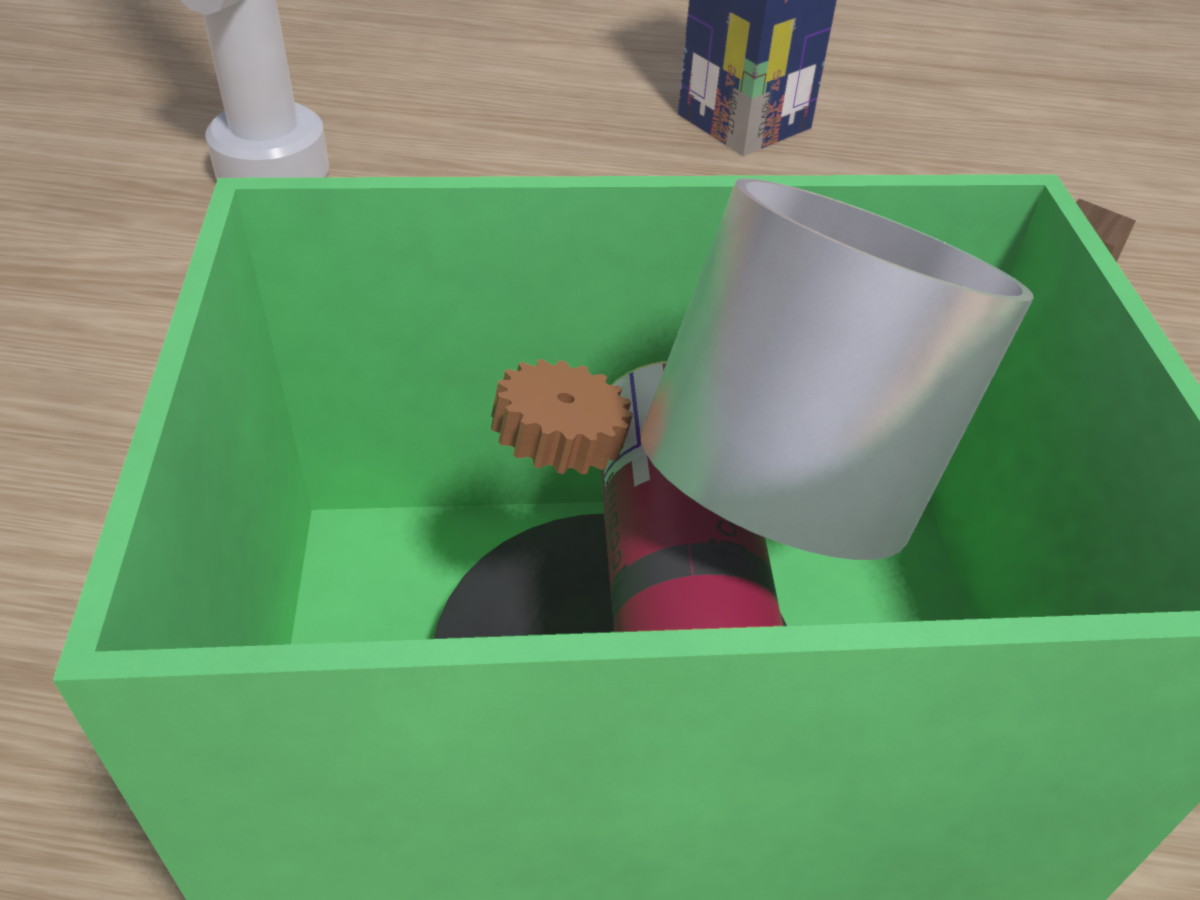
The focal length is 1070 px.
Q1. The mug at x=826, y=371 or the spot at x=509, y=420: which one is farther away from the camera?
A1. The spot at x=509, y=420.

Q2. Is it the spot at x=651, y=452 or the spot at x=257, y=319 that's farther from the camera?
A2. The spot at x=257, y=319.

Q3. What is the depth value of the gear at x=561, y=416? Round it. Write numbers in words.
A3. Thirty-four centimetres.

